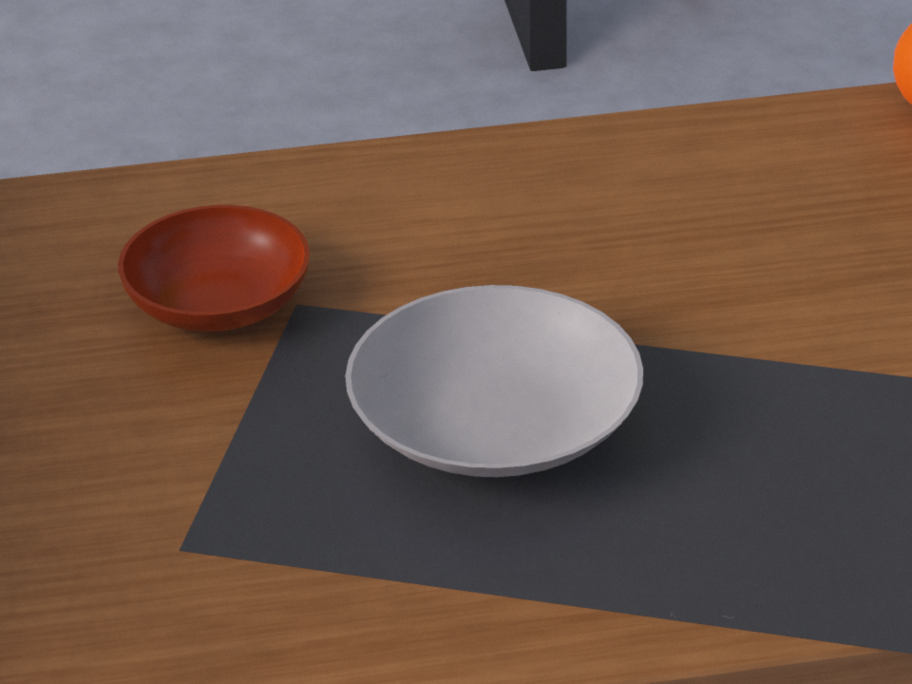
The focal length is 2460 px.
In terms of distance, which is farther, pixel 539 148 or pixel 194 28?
pixel 194 28

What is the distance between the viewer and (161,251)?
1474 mm

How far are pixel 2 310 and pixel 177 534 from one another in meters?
0.24

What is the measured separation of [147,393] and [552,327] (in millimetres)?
232

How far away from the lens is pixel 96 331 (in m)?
1.44

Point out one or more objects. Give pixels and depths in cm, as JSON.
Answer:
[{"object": "bowl", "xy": [214, 267], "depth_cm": 147.9}]

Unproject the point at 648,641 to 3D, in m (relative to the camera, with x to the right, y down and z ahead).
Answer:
(0.096, 0.149, 1.220)

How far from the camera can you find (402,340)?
54.64 inches

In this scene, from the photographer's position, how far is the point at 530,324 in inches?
55.18

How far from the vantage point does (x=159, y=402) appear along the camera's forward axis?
1.38m

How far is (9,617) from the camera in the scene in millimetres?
1246

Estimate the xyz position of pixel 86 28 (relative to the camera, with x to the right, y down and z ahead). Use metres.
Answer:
(-0.533, -0.454, 3.549)

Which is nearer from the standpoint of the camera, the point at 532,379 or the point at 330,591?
the point at 330,591

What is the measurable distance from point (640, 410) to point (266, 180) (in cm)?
32.9

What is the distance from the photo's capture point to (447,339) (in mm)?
1399

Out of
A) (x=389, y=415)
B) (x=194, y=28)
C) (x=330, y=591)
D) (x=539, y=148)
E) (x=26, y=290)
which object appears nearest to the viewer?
(x=330, y=591)

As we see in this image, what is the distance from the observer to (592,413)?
1.35 meters

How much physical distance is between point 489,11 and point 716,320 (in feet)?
7.15
